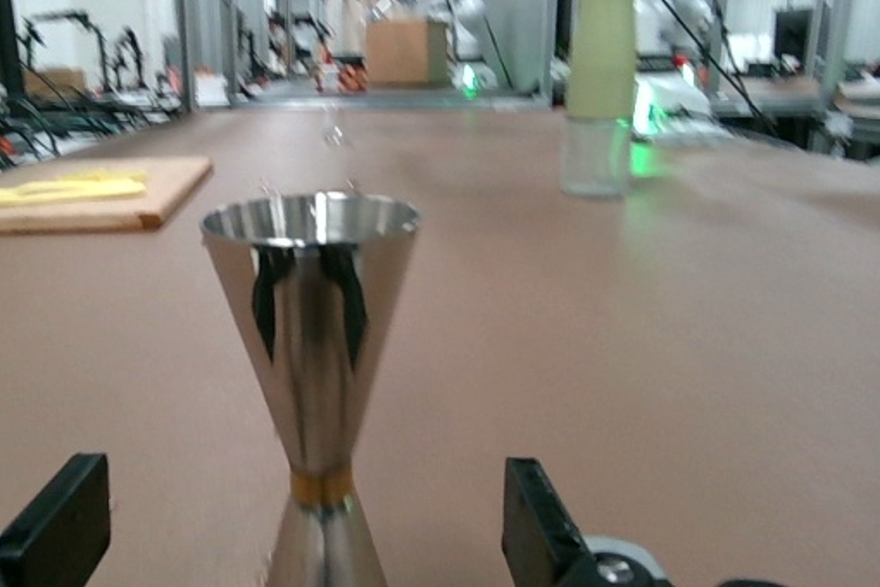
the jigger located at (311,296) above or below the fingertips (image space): above
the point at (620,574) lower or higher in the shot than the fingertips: lower
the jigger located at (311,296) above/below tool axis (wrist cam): 0.049 metres up
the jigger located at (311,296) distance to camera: 0.135 metres
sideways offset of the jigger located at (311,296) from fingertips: 0.002 metres right
